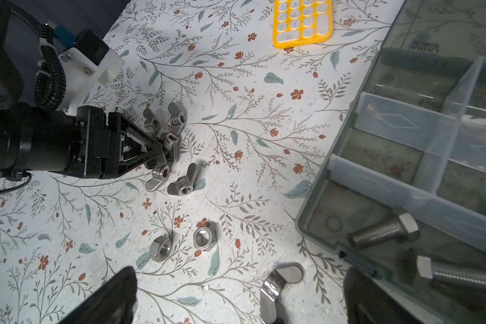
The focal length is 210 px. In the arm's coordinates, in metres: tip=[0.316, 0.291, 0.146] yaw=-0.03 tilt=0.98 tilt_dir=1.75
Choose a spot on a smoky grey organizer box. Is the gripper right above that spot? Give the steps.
Smoky grey organizer box: at (324, 203)
Going straight down, the gripper lands at: (275, 275)
Offset right in the picture ~ 0.055 m
Offset up in the picture ~ 0.063 m
Picture right, in the arm's axes = (cos(yaw), sin(yaw)) = (cos(-0.03), sin(-0.03)) = (1.000, -0.030)
Picture up, in the arm's axes = (-sin(yaw), cos(yaw)) = (0.030, 1.000)
Move = offset right * picture right + offset up * picture up = 0.055 * (1.000, -0.030) + 0.063 * (0.030, 1.000) = (0.057, 0.061) m
Target = tip + move = (0.316, 0.291) + (0.057, 0.061) = (0.373, 0.352) m
Length of the move = sqrt(0.057**2 + 0.061**2) = 0.083 m
Lined up (within 0.02 m)? 0.083 >= 0.02, so no
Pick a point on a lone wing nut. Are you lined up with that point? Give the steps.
Lone wing nut: at (275, 287)
Going straight down, the gripper lands at: (275, 275)
Offset right in the picture ~ -0.001 m
Offset up in the picture ~ -0.008 m
Picture right, in the arm's axes = (cos(yaw), sin(yaw)) = (cos(-0.03), sin(-0.03)) = (1.000, -0.030)
Picture up, in the arm's axes = (-sin(yaw), cos(yaw)) = (0.030, 1.000)
Move = offset right * picture right + offset up * picture up = -0.001 * (1.000, -0.030) + (-0.008) * (0.030, 1.000) = (-0.001, -0.008) m
Target = tip + move = (0.316, 0.291) + (-0.001, -0.008) = (0.315, 0.283) m
Length of the move = sqrt((-0.001)**2 + (-0.008)**2) = 0.008 m
Lined up (within 0.02 m)? 0.008 < 0.02, so yes
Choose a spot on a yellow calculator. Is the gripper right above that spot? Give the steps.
Yellow calculator: at (303, 13)
Going straight down, the gripper lands at: (275, 275)
Offset right in the picture ~ 0.071 m
Offset up in the picture ~ 0.331 m
Picture right, in the arm's axes = (cos(yaw), sin(yaw)) = (cos(-0.03), sin(-0.03)) = (1.000, -0.030)
Picture up, in the arm's axes = (-sin(yaw), cos(yaw)) = (0.030, 1.000)
Move = offset right * picture right + offset up * picture up = 0.071 * (1.000, -0.030) + 0.331 * (0.030, 1.000) = (0.081, 0.329) m
Target = tip + move = (0.316, 0.291) + (0.081, 0.329) = (0.397, 0.620) m
Length of the move = sqrt(0.081**2 + 0.329**2) = 0.339 m
Lined up (within 0.02 m)? 0.339 >= 0.02, so no
